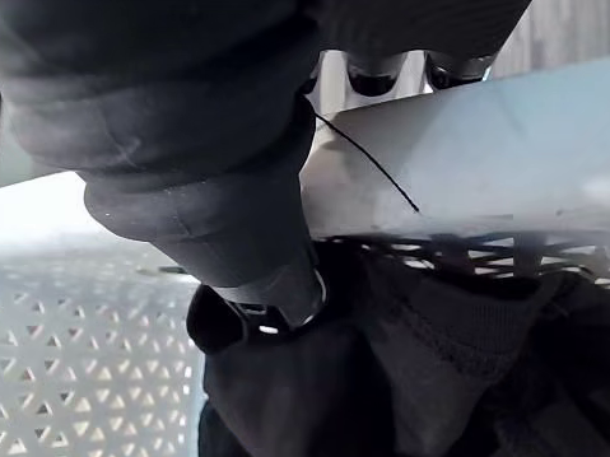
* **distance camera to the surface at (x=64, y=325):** 21.2 cm
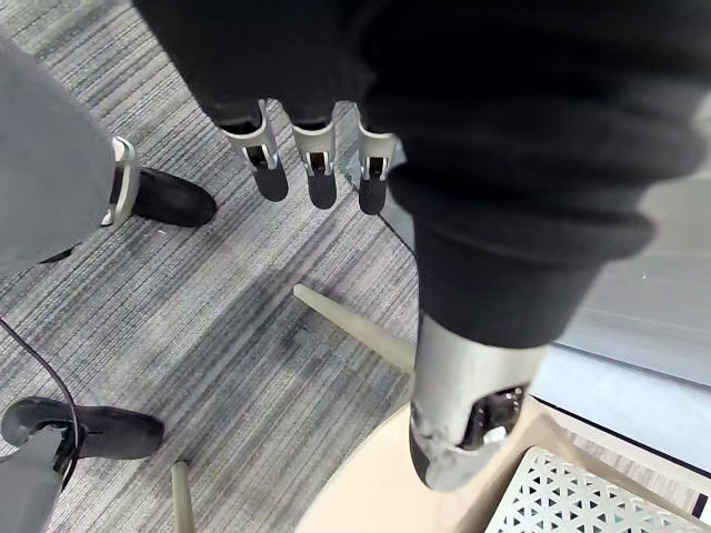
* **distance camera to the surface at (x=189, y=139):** 54.2 cm
